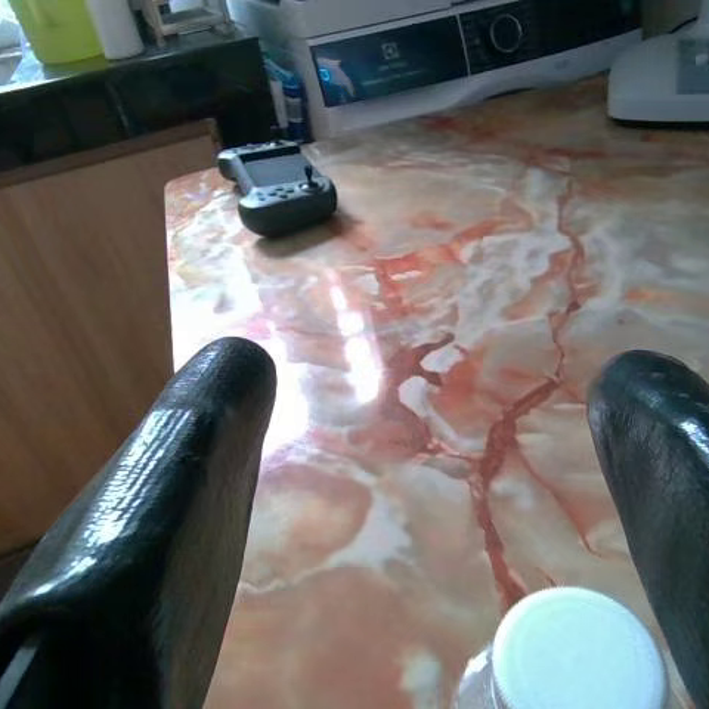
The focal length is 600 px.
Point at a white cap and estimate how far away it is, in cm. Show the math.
Position in the image: (570, 649)
Endpoints: (494, 648), (656, 648)
Size in the image = 656 - 494 = 162 px
Actual size ≈ 2.7 cm
Depth = focal length × actual size / size in the image = 600 × 2.7 / 162 = 10.0 cm
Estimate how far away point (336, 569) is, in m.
0.279
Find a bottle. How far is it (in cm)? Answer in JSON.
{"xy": [120, 40], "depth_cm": 88.1}
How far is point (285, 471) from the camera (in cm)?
33.2
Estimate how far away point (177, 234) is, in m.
0.615
